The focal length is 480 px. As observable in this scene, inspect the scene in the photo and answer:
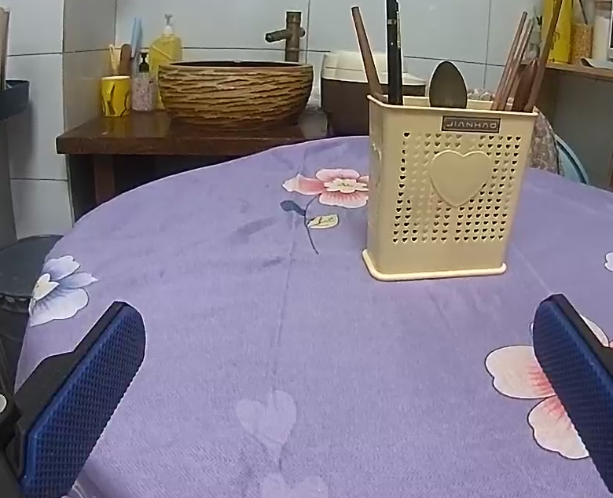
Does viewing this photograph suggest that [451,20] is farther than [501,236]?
Yes

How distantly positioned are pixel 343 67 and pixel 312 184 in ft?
1.31

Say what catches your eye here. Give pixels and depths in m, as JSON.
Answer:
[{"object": "cream perforated utensil holder", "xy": [445, 192], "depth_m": 0.391}, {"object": "purple flowered cloth", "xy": [307, 385], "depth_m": 0.295}, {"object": "woven basin", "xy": [234, 94], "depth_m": 0.974}]

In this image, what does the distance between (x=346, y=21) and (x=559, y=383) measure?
142.3 cm

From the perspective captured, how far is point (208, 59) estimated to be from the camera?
133.4cm

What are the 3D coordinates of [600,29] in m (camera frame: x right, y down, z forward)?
(0.836, -0.593, 1.075)

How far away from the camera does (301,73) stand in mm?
1036

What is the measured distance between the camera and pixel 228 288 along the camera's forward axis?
1.310ft

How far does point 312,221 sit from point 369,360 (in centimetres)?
25.1

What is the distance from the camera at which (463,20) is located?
1.35m

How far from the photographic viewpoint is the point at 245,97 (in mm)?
983

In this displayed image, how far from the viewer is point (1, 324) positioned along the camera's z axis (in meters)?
0.85

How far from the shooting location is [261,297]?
0.39m

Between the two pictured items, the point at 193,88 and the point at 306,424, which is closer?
the point at 306,424

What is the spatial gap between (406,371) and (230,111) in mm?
816

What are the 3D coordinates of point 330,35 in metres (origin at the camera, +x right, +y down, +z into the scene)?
(0.067, -0.634, 1.341)

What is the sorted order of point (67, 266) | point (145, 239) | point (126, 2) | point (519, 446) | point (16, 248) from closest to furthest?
1. point (519, 446)
2. point (67, 266)
3. point (145, 239)
4. point (16, 248)
5. point (126, 2)

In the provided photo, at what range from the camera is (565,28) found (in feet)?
3.85
